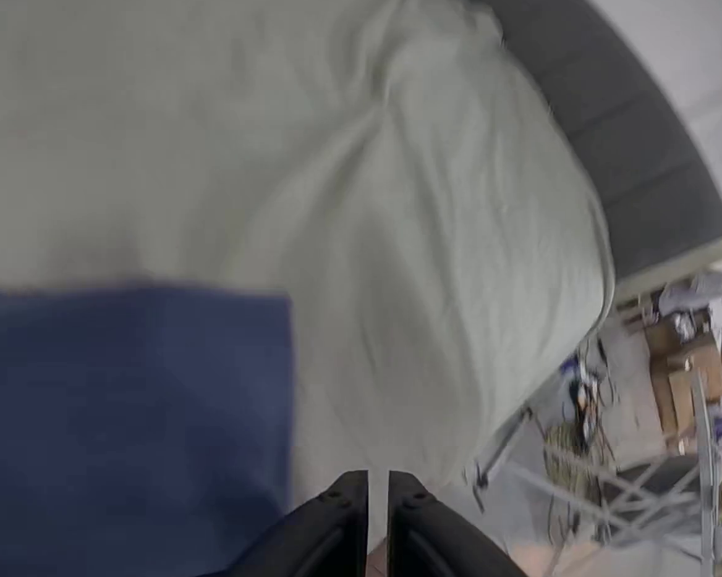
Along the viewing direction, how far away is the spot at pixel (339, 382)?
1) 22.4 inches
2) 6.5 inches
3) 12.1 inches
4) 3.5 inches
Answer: 2
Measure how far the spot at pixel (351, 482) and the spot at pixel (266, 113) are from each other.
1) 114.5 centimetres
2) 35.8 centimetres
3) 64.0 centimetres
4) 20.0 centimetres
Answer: 4
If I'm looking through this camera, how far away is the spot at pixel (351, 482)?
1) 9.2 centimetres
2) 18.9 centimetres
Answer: 1
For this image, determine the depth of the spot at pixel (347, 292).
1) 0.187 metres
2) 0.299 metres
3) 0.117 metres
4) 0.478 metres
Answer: 1
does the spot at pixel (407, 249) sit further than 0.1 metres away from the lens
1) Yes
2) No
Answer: 1
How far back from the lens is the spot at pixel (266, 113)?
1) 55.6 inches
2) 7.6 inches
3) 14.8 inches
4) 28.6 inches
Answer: 2
